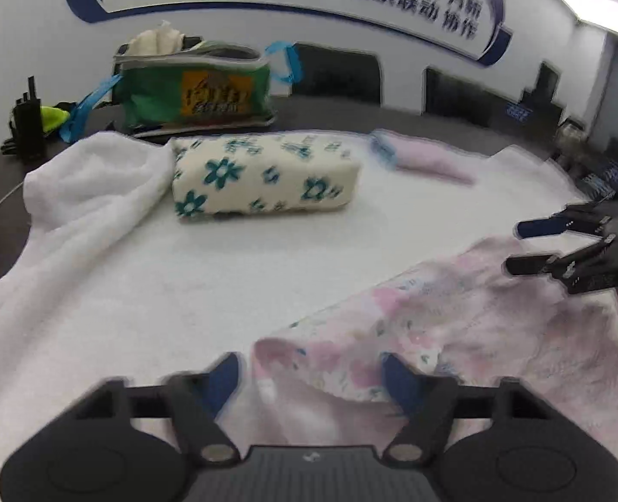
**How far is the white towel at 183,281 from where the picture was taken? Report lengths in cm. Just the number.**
20.8

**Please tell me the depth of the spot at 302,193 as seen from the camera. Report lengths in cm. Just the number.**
29.4

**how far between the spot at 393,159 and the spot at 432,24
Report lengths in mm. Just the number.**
2605

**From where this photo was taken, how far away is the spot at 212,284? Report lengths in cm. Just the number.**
21.3

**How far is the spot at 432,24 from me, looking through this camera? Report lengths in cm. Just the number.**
210.9

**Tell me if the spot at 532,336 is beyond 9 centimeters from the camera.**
yes

